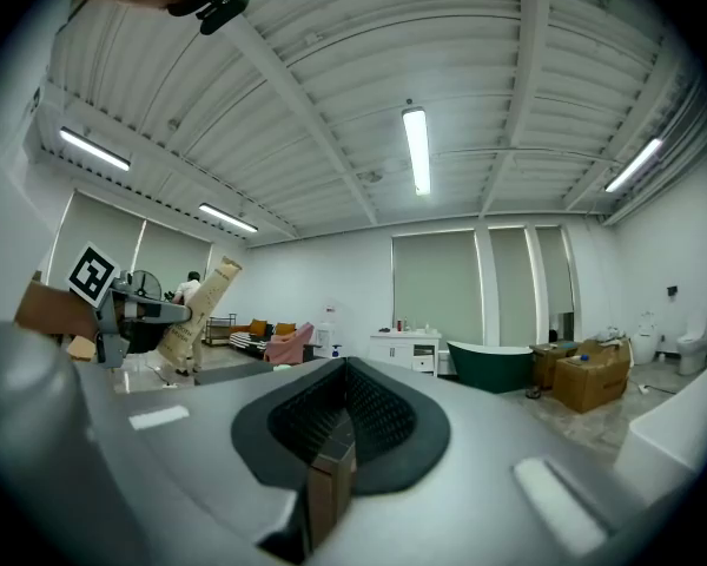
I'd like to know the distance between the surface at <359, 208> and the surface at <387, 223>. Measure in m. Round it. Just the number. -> 0.71
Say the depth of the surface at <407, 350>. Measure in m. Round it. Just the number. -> 2.97
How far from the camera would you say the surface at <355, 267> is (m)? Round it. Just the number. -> 4.22
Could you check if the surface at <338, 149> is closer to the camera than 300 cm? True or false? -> true
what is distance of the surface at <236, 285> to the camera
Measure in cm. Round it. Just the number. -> 527
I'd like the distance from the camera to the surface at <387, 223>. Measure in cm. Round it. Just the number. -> 389
